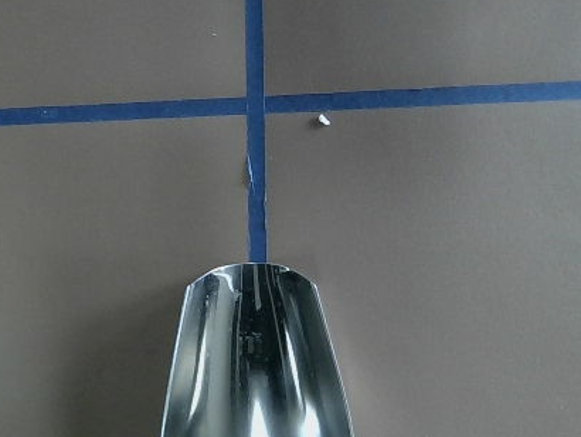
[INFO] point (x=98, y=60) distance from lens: 0.377 m
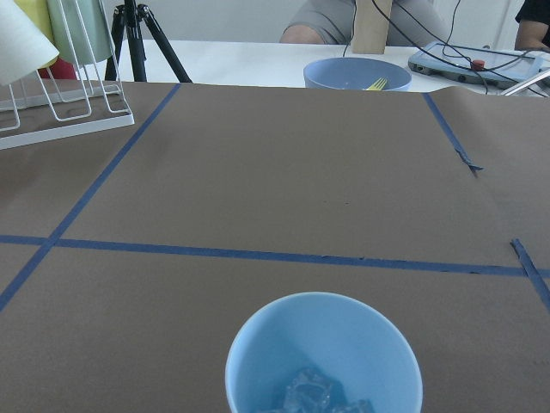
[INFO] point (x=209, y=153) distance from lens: 0.473 m
